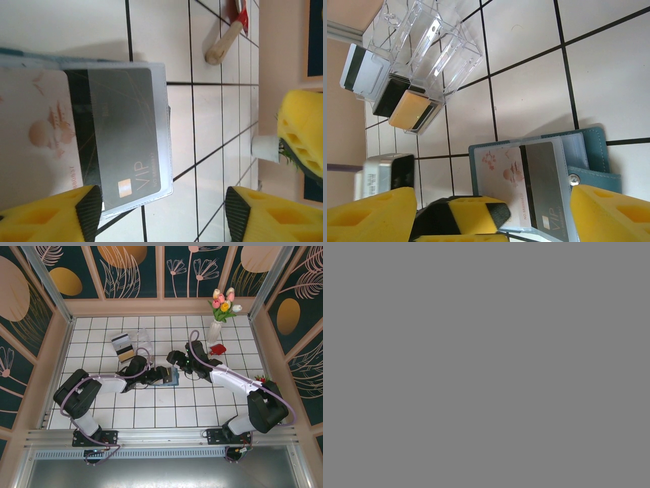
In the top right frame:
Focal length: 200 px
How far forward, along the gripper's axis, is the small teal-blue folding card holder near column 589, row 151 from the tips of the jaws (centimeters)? Around 7.8 cm forward.
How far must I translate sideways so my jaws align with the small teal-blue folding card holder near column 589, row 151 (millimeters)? Roughly 87 mm to the right for the small teal-blue folding card holder near column 589, row 151.
